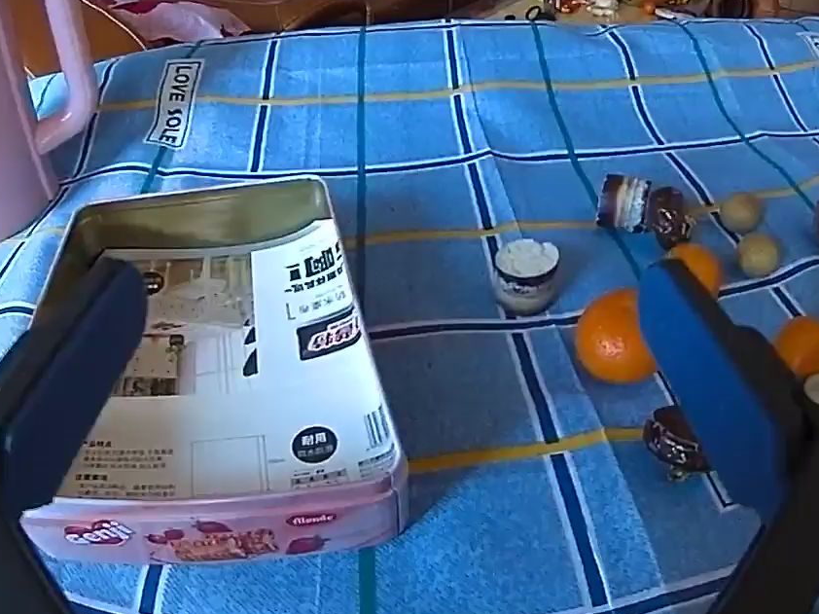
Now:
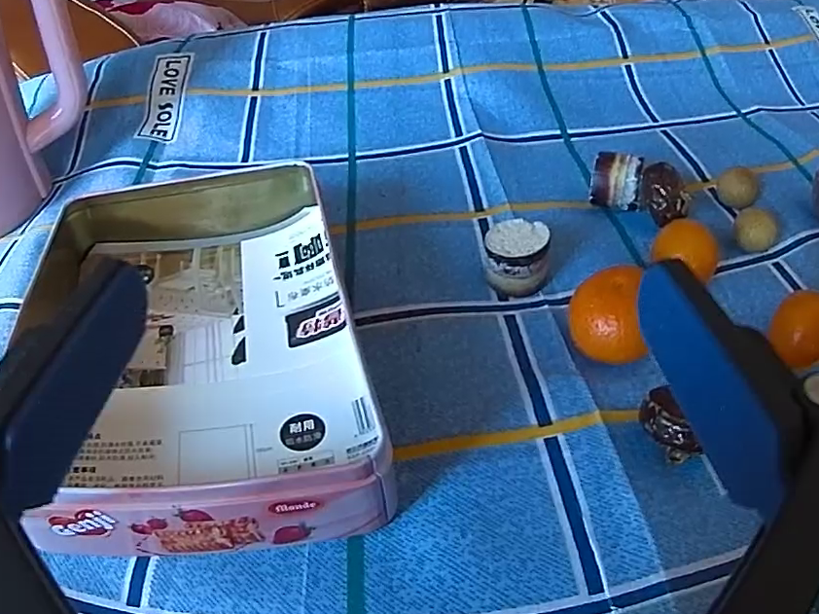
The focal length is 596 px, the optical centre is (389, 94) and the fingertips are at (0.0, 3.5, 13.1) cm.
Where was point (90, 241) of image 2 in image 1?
[100, 247]
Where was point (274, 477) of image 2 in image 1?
[290, 490]
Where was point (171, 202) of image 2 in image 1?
[182, 211]
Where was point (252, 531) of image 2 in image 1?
[267, 542]
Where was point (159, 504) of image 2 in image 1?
[176, 515]
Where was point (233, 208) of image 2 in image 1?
[244, 219]
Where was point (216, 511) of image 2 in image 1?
[233, 523]
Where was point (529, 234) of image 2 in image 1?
[539, 254]
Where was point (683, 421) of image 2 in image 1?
[686, 441]
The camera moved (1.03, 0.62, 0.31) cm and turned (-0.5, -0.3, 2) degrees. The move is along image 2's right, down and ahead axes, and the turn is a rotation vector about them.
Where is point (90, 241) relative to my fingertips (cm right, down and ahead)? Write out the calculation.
Same point in image 1: (100, 247)
Lens distortion: too large to triangulate
Depth by eye: about 31.8 cm
Right of the camera: about -17.9 cm
Down from the camera: about 8.8 cm
From the fingertips = (right, down, depth) - fingertips = (-17.9, 8.8, 31.8) - (0.0, 3.5, 13.1) = (-17.9, 5.3, 18.7) cm
If I closed now, would that point be between the fingertips? no
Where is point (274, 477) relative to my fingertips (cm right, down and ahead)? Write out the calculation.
Same point in image 1: (290, 490)
Lens distortion: too large to triangulate
Depth by eye: about 14.9 cm
Right of the camera: about -3.4 cm
Down from the camera: about 11.4 cm
From the fingertips = (right, down, depth) - fingertips = (-3.4, 11.4, 14.9) - (0.0, 3.5, 13.1) = (-3.4, 7.9, 1.8) cm
If I closed now, would that point be between the fingertips? no
